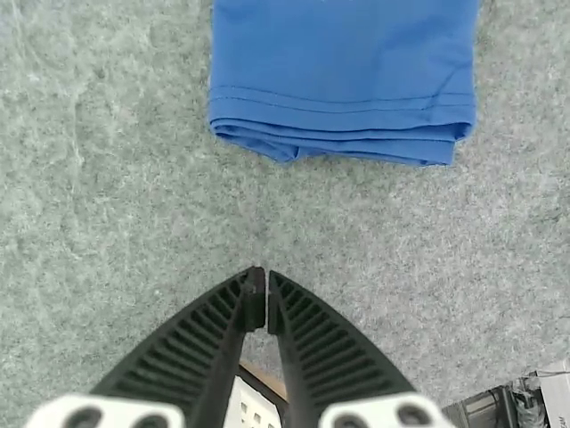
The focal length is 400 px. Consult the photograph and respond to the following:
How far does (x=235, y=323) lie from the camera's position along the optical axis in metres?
0.11

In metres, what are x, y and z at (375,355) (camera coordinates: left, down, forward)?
(-0.021, 0.033, 0.092)

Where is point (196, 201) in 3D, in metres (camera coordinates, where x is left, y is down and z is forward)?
(0.050, -0.005, 0.239)

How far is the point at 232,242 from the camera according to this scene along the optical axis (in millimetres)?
243

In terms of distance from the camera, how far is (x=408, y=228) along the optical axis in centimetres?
25.5

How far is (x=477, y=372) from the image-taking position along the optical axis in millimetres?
268

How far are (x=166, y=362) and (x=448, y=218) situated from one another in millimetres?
215

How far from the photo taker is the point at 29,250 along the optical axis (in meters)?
0.23

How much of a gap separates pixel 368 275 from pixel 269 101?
0.12 m

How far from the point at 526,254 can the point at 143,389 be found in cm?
26.4

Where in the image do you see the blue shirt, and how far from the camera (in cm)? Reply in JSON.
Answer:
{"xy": [343, 62], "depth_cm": 21.0}

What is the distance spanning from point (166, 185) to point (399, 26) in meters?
0.15

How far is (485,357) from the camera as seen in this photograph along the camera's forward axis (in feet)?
0.88

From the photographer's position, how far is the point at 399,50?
212mm

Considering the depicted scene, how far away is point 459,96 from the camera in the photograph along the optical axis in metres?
0.21
